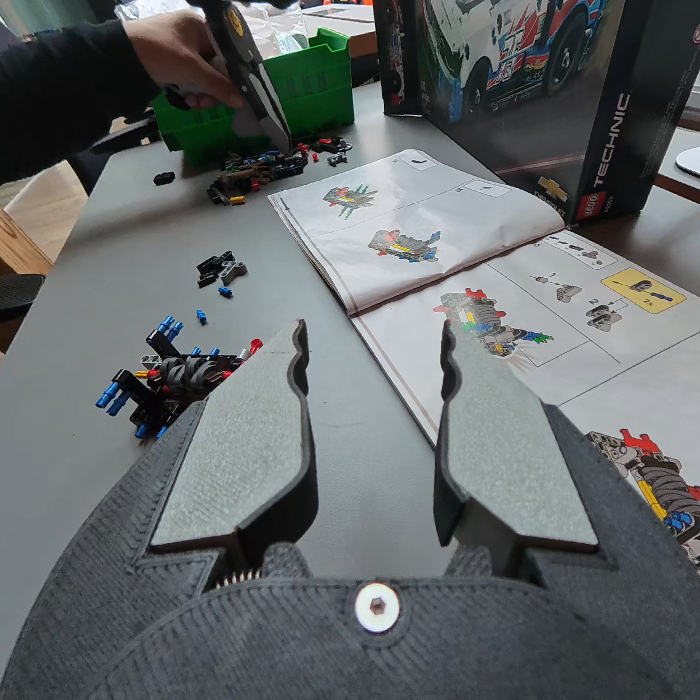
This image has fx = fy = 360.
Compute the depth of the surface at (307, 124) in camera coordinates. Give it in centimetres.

~58.0 centimetres

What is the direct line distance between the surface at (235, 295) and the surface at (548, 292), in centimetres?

~24.8 centimetres

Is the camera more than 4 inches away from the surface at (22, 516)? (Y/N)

Y

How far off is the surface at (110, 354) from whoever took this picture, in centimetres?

~29.8 centimetres

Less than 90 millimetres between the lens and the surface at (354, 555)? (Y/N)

N

